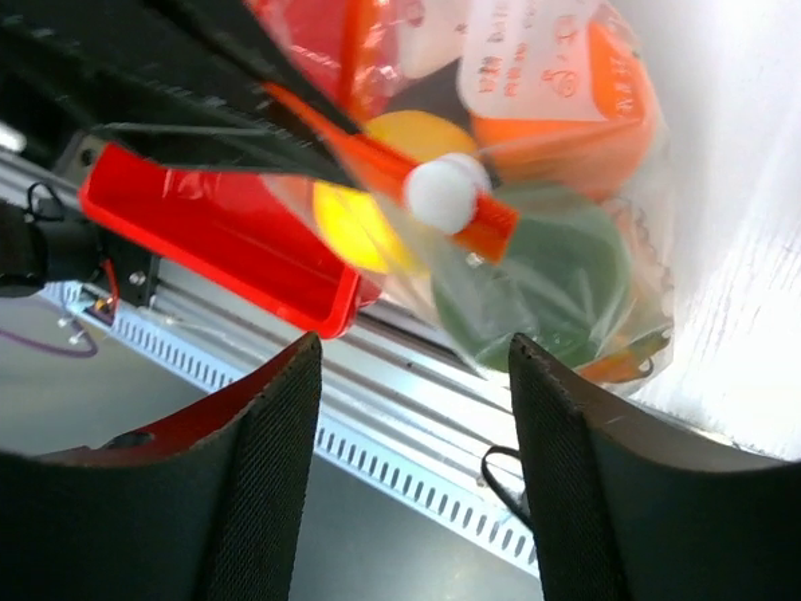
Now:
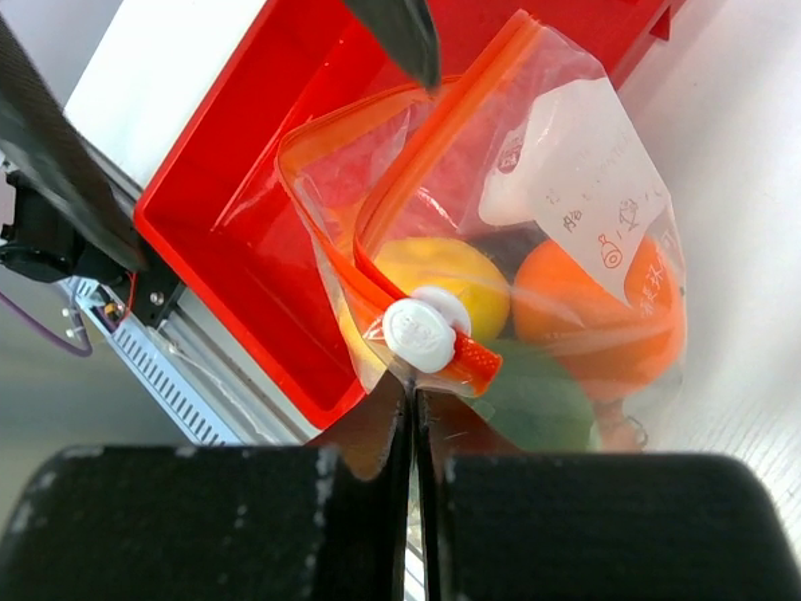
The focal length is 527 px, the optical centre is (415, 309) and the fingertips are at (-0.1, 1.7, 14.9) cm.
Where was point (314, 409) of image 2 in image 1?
[315, 324]
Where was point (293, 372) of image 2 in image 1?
[285, 298]
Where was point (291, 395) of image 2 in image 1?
[292, 319]
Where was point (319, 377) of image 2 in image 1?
[311, 294]
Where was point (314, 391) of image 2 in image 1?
[310, 307]
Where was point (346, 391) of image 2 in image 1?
[335, 297]
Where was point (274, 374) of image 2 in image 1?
[269, 307]
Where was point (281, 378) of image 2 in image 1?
[276, 308]
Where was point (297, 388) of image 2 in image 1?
[294, 311]
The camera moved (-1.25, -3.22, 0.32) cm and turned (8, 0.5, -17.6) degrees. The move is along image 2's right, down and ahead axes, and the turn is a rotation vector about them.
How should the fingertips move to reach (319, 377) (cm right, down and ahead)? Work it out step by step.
In image 1: (311, 294)
Lens distortion: small
Corrected for the turn = (311, 294) rotated by (-8, -0.5, 17.6) degrees = (304, 335)
Disparity in y = 335 - 377 = -42 px
Pixels from centre = 335 - 309 = 26 px
Depth = (focal length × move down - pixels from centre × move ahead) / disparity = (527 × (-3.22) - 26 × 0.32) / (-42) = (-1696.94 - 8.32) / (-42) = -1705.26 / (-42) = 40.6 cm
Right of the camera = (x - centre x) × depth / focal length = (319 - 415) × 40.6 / 527 = -7.4 cm
Down from the camera = (y - centre y) × depth / focal length = (377 - 309) × 40.6 / 527 = 5.2 cm
Offset = (right, down, depth) - fingertips = (-7.4, 5.2, 40.6) - (-0.1, 1.7, 14.9) = (-7.3, 3.5, 25.7) cm
Is that point where the fingertips would close? no
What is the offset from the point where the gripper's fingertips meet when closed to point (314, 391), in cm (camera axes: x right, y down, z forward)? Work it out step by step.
In image 1: (310, 307)
Lens distortion: small
Corrected for the turn = (310, 307) rotated by (-8, -0.5, 17.6) degrees = (299, 347)
Disparity in y = 347 - 391 = -44 px
Pixels from centre = 347 - 309 = 38 px
Depth = (focal length × move down - pixels from centre × move ahead) / disparity = (527 × (-3.22) - 38 × 0.32) / (-44) = (-1696.94 - 12.16) / (-44) = -1709.1 / (-44) = 38.8 cm
Right of the camera = (x - centre x) × depth / focal length = (314 - 415) × 38.8 / 527 = -7.4 cm
Down from the camera = (y - centre y) × depth / focal length = (391 - 309) × 38.8 / 527 = 6.0 cm
Offset = (right, down, depth) - fingertips = (-7.4, 6.0, 38.8) - (-0.1, 1.7, 14.9) = (-7.3, 4.3, 23.9) cm
Is that point where the fingertips would close? no
